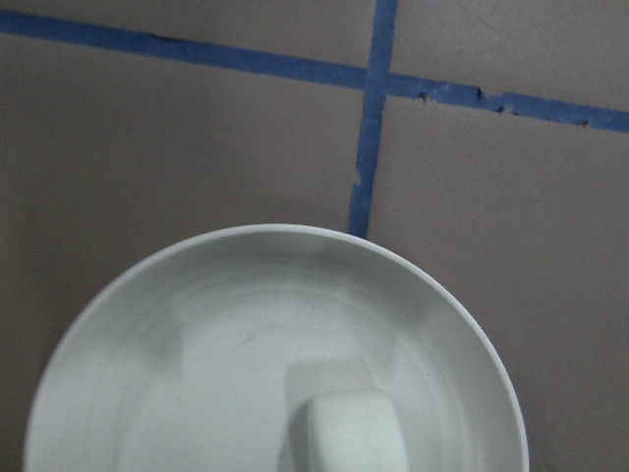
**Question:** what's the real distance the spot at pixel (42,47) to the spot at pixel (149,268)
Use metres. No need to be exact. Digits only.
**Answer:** 0.11

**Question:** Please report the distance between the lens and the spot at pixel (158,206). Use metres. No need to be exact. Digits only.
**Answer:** 0.20

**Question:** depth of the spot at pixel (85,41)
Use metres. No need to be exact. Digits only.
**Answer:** 0.20

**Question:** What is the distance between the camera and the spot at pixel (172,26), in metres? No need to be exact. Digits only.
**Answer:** 0.20

